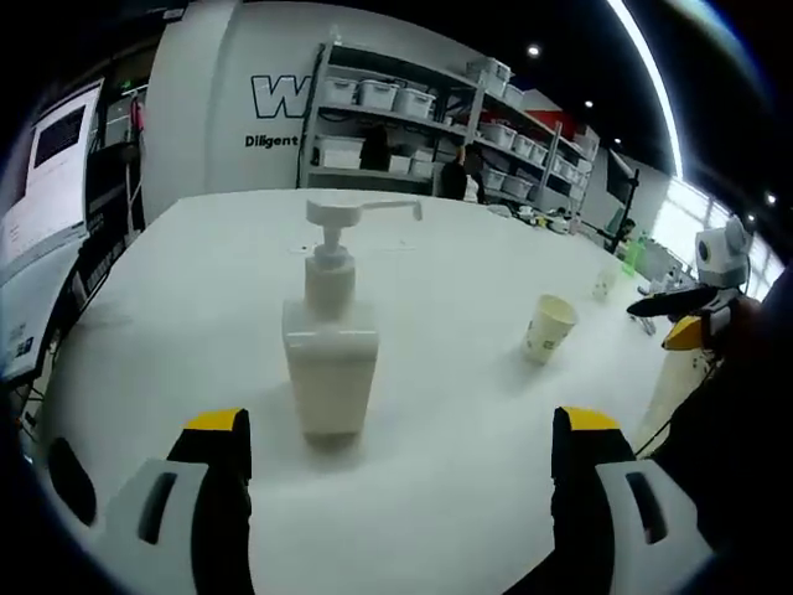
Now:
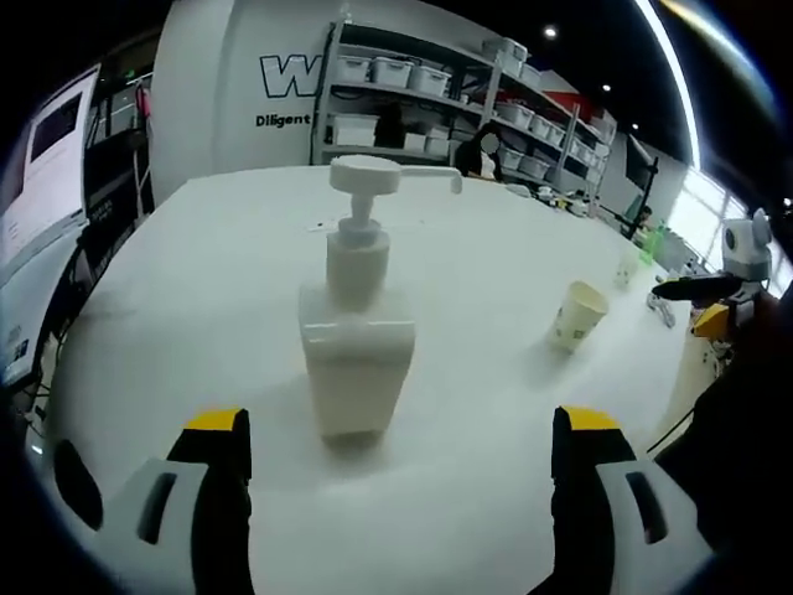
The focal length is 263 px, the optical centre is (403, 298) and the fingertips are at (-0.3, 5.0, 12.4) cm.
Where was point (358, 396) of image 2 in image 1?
[334, 394]
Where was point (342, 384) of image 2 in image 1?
[320, 386]
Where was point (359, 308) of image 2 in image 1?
[332, 319]
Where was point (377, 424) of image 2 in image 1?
[352, 424]
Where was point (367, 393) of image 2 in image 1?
[341, 395]
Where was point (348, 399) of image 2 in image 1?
[326, 397]
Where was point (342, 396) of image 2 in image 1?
[321, 397]
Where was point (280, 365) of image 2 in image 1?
[267, 370]
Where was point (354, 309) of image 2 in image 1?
[328, 320]
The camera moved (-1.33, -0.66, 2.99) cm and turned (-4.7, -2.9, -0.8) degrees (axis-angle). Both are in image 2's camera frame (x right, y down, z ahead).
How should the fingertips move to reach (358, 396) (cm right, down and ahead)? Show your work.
In image 1: (334, 394)
Lens distortion: too large to triangulate
Estimated depth ≈ 14.8 cm
Right of the camera ≈ -2.7 cm
Down from the camera ≈ 5.8 cm
From the fingertips = (right, down, depth) − fingertips = (-2.7, 5.8, 14.8) − (-0.3, 5.0, 12.4) = (-2.4, 0.8, 2.4) cm
Would the fingertips close on that exact spot? no
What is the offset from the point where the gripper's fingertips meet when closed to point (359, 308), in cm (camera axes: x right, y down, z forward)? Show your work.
In image 1: (332, 319)
Lens distortion: too large to triangulate
Estimated depth ≈ 13.2 cm
Right of the camera = (x − centre x) × depth / focal length = (359 − 403) × 13.2 / 263 = -2.2 cm
Down from the camera = (y − centre y) × depth / focal length = (308 − 298) × 13.2 / 263 = 0.5 cm
From the fingertips = (right, down, depth) − fingertips = (-2.2, 0.5, 13.2) − (-0.3, 5.0, 12.4) = (-1.9, -4.5, 0.8) cm
Would the fingertips close on that exact spot? no
